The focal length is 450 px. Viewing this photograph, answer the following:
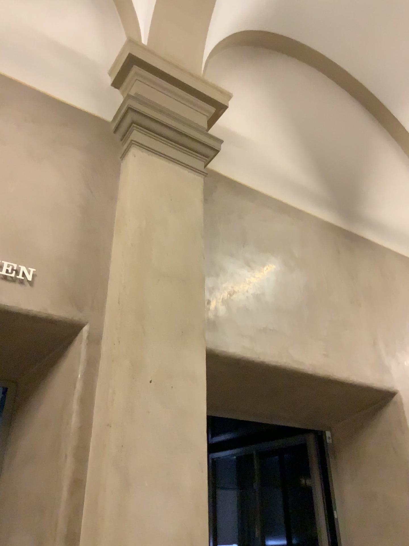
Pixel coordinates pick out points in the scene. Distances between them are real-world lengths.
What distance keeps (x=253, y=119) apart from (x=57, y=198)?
2.29m

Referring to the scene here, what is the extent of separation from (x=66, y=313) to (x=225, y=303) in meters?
1.08

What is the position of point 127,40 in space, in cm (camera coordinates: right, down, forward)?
(-57, -170, 339)

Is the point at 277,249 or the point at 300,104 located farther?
the point at 300,104

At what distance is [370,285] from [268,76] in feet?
8.01

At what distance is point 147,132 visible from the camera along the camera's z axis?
299cm

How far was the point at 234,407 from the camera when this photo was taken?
129 inches

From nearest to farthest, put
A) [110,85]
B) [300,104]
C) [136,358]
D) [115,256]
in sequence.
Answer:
1. [136,358]
2. [115,256]
3. [110,85]
4. [300,104]

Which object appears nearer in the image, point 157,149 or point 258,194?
point 157,149

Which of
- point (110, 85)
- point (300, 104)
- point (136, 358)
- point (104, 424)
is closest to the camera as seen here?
point (104, 424)

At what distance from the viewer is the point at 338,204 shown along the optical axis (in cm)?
440

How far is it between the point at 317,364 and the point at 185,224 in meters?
1.38

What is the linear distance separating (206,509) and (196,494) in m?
0.09

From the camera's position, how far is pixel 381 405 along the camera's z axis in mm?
3580

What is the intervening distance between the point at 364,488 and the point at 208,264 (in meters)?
2.11

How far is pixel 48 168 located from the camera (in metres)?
2.65

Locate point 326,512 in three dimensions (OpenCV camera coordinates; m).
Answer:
(0.95, 1.89, 3.51)

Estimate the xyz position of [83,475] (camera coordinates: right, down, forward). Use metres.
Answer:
(-0.53, 0.91, 1.97)

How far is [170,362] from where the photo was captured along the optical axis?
233 cm

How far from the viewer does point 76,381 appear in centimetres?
221

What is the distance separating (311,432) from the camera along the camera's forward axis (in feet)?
12.2

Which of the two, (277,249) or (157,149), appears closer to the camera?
(157,149)

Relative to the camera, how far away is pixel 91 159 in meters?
2.88
